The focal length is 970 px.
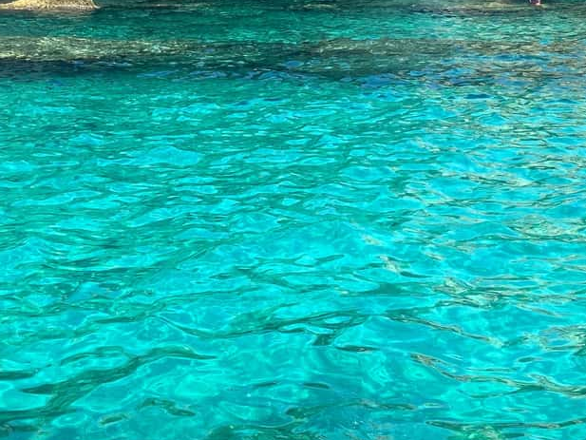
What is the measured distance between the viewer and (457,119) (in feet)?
35.4

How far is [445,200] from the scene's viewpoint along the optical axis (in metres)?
7.96

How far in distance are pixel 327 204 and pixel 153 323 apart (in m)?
2.61

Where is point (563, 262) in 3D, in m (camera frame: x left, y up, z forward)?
(-1.80, -0.28, 6.63)

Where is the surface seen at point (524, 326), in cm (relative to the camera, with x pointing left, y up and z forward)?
(-132, -61, 567)

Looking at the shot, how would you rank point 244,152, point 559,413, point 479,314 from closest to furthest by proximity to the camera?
point 559,413, point 479,314, point 244,152

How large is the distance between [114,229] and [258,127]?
3.72 metres

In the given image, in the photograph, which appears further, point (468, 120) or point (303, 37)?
point (303, 37)

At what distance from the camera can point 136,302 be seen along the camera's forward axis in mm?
5934

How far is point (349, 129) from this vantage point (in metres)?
10.5

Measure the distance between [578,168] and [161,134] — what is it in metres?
4.27

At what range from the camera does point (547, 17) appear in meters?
19.0

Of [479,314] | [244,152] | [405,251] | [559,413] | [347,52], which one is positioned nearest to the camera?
[559,413]

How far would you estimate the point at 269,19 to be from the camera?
20.3 meters

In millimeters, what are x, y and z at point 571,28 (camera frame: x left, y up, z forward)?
(-4899, 3389, 17494)

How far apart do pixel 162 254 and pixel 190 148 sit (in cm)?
316

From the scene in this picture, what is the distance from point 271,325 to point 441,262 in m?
1.51

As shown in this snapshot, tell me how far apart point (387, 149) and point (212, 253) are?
10.9 ft

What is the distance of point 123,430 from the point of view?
14.7 ft

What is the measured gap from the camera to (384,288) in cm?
621

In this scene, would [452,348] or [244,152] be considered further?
[244,152]

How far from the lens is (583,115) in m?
10.9

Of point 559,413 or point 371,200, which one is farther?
point 371,200
